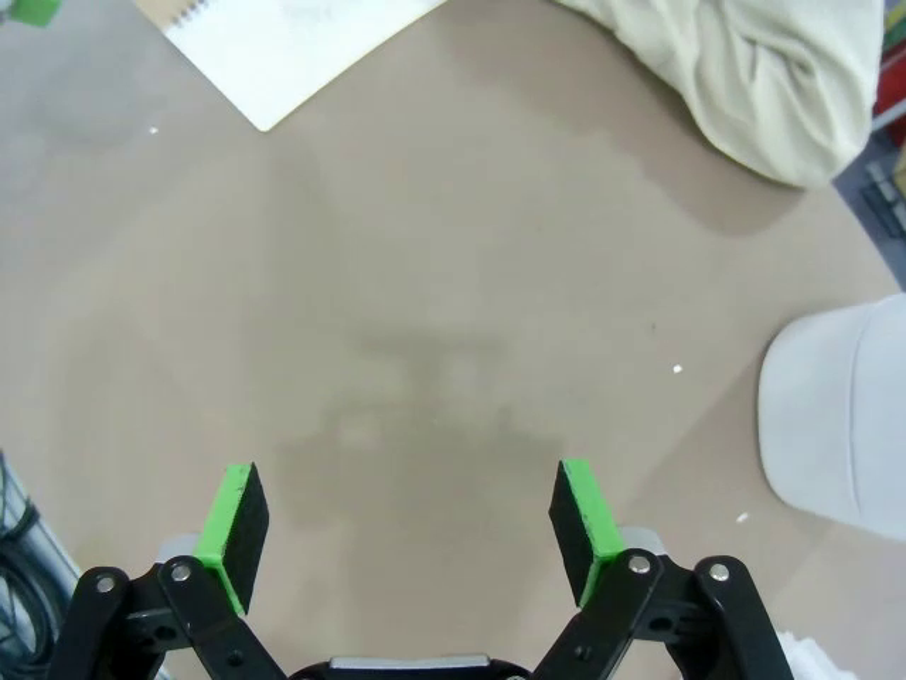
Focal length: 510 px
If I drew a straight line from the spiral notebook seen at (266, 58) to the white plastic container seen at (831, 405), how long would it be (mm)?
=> My estimate is 397 millimeters.
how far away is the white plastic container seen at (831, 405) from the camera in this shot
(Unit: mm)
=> Estimated at 218 millimeters.
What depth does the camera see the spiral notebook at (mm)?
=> Roughly 285 millimeters from the viewpoint.
